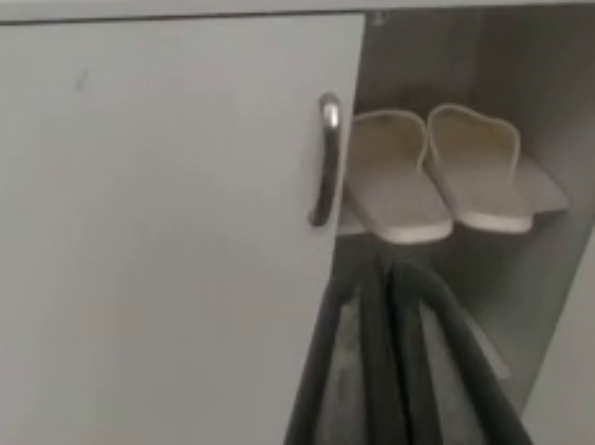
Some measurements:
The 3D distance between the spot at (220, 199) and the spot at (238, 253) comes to 50 mm.
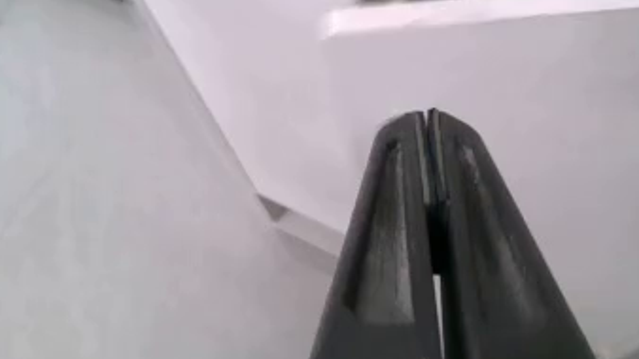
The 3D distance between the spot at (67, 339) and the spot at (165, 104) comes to 468 mm.
